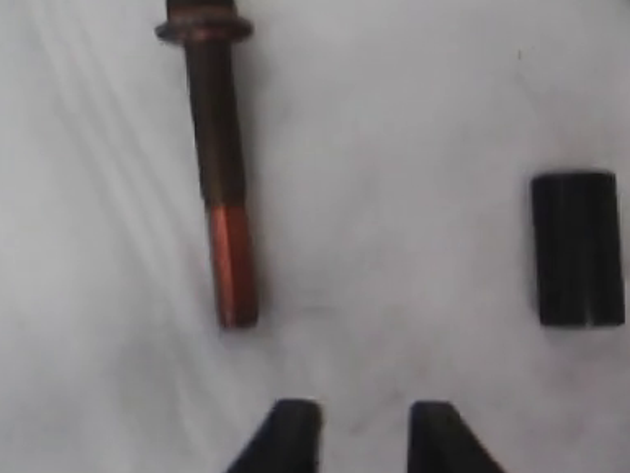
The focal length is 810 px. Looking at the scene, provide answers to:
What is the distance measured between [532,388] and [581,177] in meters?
0.05

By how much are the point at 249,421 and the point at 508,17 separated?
0.11 metres

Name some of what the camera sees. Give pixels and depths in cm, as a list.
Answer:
- rusty bolt (220, 156): 17.0 cm
- black sleeve (580, 251): 16.6 cm

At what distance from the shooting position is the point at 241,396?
0.579 ft

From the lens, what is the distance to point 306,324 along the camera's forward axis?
178mm

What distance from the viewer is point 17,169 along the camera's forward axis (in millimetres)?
179

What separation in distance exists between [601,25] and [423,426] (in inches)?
4.71

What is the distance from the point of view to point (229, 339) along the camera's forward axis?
177 mm

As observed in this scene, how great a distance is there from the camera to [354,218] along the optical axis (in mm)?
180

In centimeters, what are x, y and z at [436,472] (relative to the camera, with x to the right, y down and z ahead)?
(1.4, 2.8, 9.5)

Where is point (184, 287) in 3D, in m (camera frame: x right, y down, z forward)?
(-0.028, 0.011, 0.178)

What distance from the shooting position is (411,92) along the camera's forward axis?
0.18 m

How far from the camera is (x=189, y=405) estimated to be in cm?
17.6

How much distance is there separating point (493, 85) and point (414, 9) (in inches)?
0.98

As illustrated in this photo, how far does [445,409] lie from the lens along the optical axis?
4.42 inches
